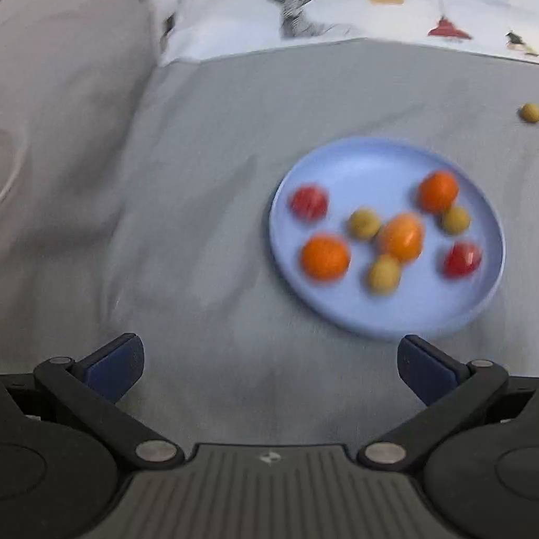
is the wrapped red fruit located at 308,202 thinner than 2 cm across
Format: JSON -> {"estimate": false}
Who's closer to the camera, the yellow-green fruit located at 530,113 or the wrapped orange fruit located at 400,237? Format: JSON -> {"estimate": "wrapped orange fruit"}
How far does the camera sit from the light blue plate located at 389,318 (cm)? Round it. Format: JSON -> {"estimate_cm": 28}
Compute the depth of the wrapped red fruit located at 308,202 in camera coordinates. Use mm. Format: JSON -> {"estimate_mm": 320}
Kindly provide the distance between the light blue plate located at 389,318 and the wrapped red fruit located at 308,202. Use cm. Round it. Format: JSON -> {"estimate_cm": 11}
